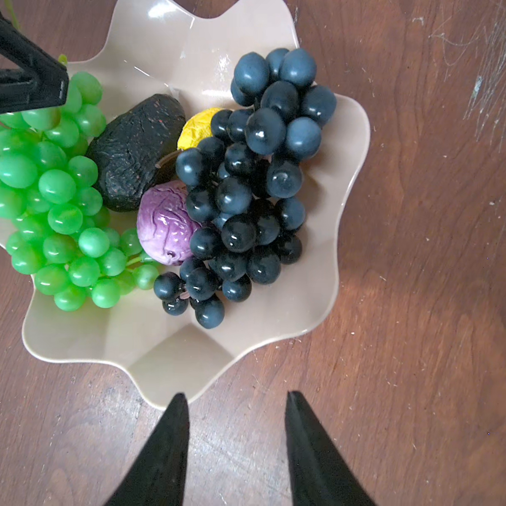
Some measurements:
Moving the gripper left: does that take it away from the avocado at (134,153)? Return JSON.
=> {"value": false}
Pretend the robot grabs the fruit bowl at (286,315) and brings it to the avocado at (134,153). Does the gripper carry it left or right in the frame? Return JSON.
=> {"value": "left"}
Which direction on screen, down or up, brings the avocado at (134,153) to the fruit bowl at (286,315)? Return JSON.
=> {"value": "down"}
